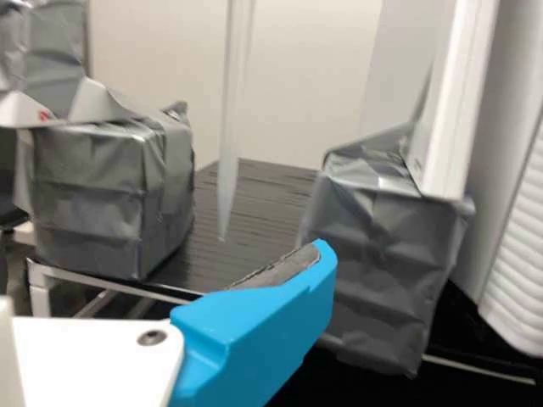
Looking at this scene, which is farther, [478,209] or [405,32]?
[405,32]

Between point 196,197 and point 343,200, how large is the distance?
0.326m

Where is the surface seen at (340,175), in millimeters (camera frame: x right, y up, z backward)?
(40, 17, -211)

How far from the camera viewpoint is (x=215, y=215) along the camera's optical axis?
1.495 feet

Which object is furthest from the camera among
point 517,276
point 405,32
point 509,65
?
point 405,32

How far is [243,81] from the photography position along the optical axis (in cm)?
21.7

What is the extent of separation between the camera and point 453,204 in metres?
0.198

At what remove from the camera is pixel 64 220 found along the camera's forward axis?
28.3cm

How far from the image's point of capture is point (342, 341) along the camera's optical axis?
0.790ft

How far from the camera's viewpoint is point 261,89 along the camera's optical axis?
2.631 feet

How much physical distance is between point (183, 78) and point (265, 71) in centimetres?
18.6

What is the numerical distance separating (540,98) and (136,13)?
2.779ft

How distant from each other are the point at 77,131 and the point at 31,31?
0.220 ft

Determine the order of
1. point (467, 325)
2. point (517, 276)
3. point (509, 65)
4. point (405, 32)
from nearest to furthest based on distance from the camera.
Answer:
point (517, 276)
point (509, 65)
point (467, 325)
point (405, 32)

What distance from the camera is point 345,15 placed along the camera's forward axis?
72.8 centimetres

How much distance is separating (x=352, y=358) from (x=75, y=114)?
26.8 cm

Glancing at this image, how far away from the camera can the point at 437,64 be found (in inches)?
8.10

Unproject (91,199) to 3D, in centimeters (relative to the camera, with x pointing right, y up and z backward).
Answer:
(-13.2, 0.3, -27.3)

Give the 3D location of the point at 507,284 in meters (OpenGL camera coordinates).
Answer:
(0.129, -0.044, -0.205)

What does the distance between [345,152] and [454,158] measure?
3.20 inches

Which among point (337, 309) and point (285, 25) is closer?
point (337, 309)

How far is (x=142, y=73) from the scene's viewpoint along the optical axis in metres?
0.858

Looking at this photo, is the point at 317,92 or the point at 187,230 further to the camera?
the point at 317,92
